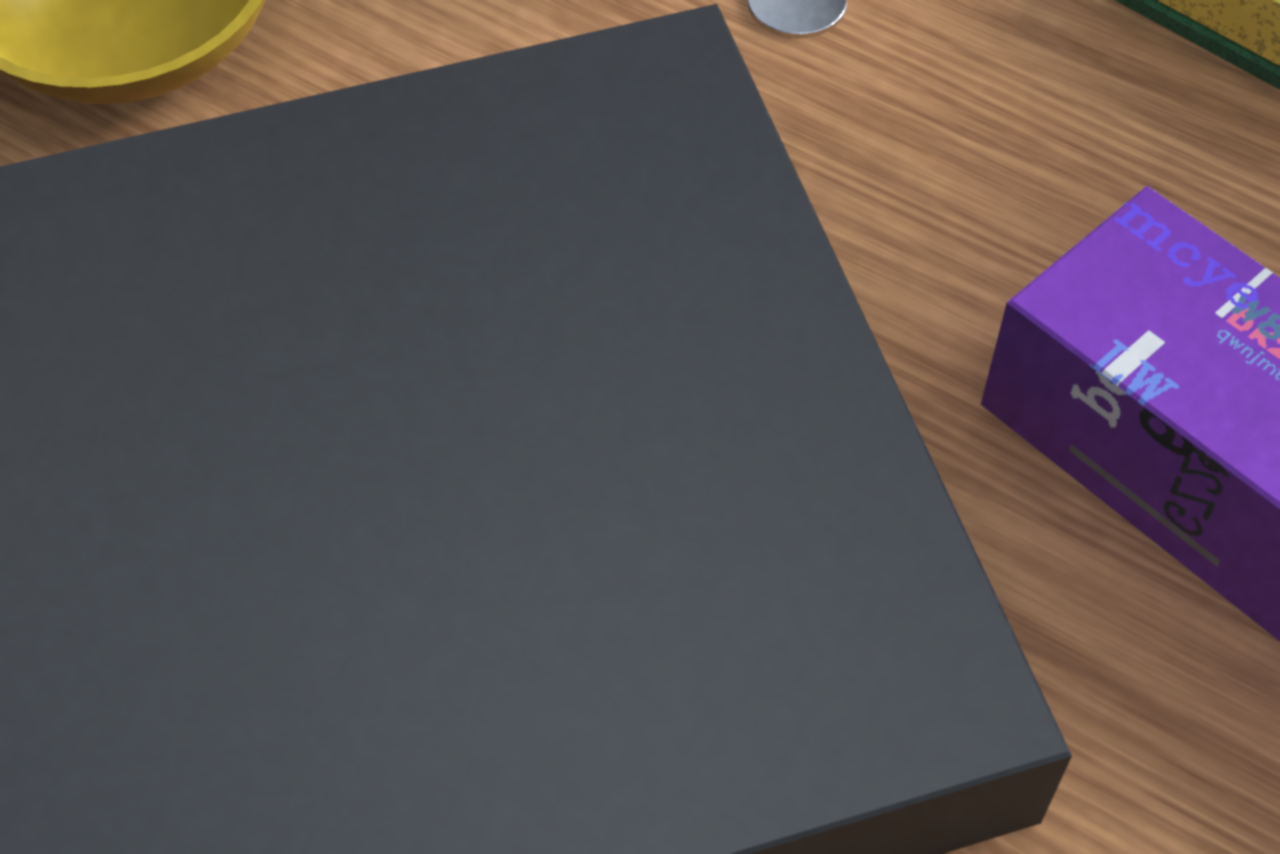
Q1. which is nearer, the point at column 762, row 773 or the point at column 821, row 234
A1. Closer: the point at column 762, row 773

Q2. Which is closer: the point at column 1003, row 470, the point at column 283, row 784?
A2. Going with the point at column 283, row 784.

Q3. checking depth order, the point at column 1204, row 183 or the point at column 65, row 690 nearer the camera?
A3. The point at column 65, row 690 is the nearer one.

